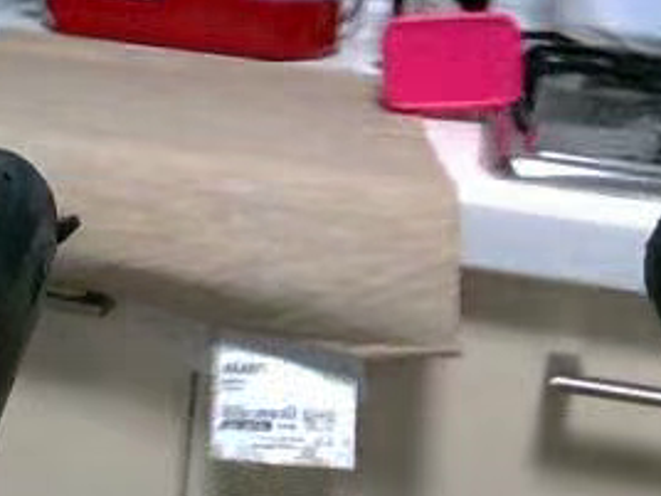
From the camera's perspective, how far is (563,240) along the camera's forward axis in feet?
1.51

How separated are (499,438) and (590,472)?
0.05 m

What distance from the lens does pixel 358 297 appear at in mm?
451

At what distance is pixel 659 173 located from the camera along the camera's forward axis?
0.50m

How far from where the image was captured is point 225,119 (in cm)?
56.3

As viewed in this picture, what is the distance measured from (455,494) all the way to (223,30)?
1.394 feet

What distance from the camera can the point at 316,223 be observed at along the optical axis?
45.7 centimetres

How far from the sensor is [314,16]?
0.81 m

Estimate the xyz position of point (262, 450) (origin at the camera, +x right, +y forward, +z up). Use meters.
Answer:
(-0.033, 0.491, -0.095)

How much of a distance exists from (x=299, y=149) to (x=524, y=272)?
0.425 ft

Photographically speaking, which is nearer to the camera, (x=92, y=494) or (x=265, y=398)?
(x=265, y=398)

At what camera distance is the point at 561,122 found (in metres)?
0.58

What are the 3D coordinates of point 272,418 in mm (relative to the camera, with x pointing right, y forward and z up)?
(-28, 487, -80)

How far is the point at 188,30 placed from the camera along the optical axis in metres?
0.80

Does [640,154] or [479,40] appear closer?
[640,154]

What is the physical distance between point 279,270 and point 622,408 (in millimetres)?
181

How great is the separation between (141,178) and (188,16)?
35.8 centimetres

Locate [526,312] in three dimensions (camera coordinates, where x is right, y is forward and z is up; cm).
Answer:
(9.3, 48.9, -2.9)

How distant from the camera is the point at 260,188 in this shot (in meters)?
0.47

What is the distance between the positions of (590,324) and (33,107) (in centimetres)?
31.4

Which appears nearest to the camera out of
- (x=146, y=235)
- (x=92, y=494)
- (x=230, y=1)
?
(x=146, y=235)

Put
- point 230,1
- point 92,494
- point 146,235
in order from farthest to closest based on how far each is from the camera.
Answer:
point 230,1, point 92,494, point 146,235
